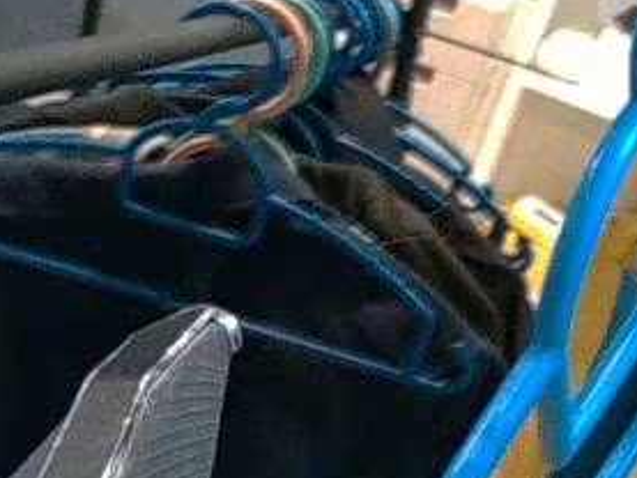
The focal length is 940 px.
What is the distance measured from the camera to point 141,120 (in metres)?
0.558

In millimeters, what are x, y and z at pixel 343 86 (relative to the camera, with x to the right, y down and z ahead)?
(17, -101, 617)

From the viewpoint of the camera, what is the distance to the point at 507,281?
0.587 meters

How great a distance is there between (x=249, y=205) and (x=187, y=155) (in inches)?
1.72

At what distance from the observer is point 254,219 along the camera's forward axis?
49.2 cm

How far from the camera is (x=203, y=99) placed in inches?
21.07

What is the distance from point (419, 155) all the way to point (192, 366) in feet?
1.791

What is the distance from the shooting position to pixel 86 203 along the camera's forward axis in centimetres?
50.9

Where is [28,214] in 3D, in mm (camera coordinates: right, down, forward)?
(-153, -13, 518)

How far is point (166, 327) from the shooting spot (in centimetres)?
10.2

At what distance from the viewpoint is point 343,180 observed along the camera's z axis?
546 millimetres

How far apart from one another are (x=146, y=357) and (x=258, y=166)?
0.397 m

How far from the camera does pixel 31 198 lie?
1.697 feet

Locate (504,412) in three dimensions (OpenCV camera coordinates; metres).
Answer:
(0.031, 0.029, 0.153)

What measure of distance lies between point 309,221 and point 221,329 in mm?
378

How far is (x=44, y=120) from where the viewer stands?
564 millimetres
